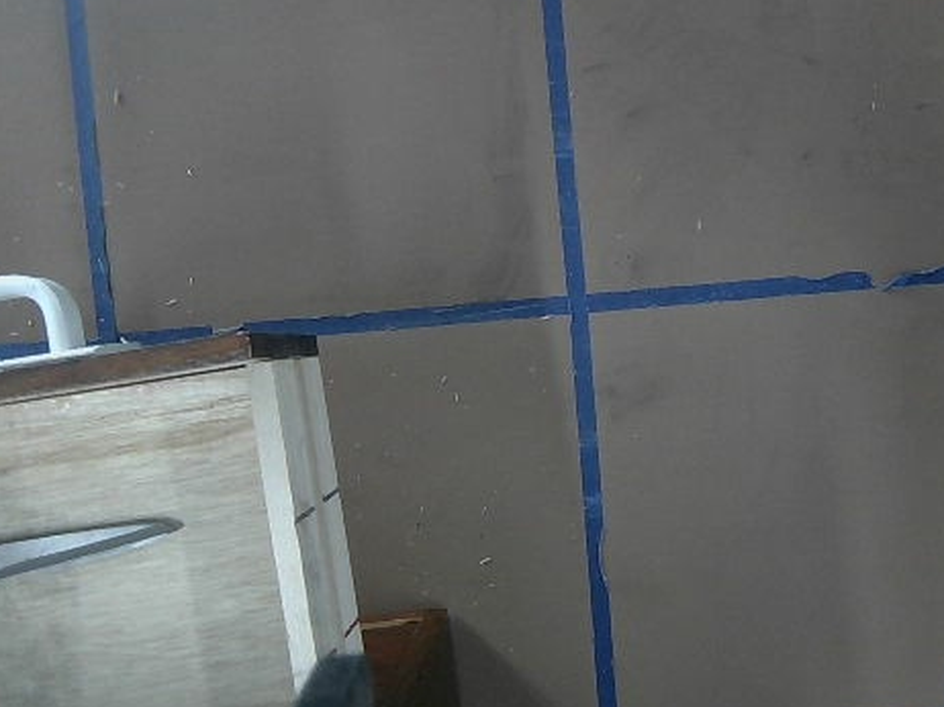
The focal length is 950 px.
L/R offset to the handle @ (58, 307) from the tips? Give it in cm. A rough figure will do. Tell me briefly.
26 cm left, more or less.

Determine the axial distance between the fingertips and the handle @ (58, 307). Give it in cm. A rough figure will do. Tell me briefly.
The handle @ (58, 307): 29 cm.

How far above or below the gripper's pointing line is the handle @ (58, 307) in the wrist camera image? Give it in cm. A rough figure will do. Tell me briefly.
About 4 cm up.

